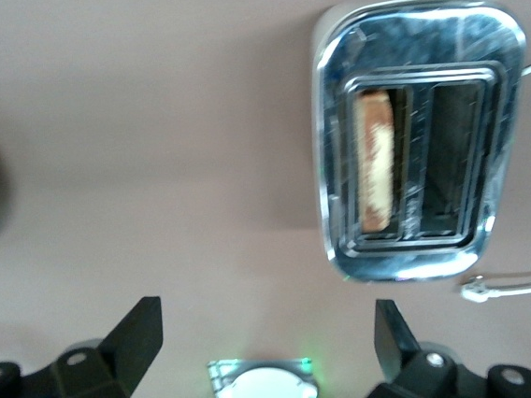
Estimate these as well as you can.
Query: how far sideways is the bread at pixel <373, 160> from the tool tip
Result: 66 millimeters right
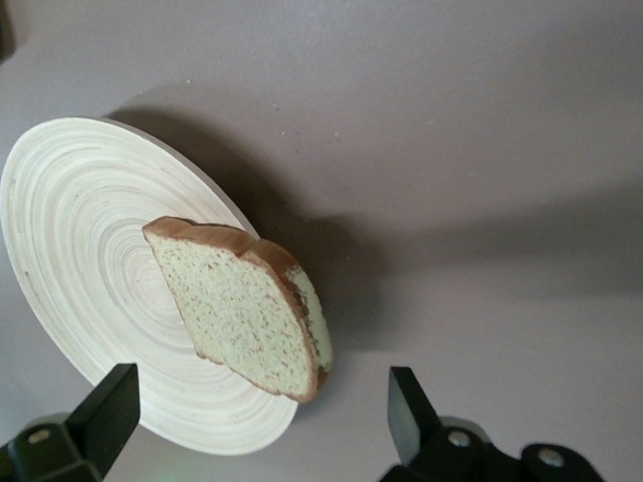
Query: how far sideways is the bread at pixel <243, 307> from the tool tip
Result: 19 millimeters left
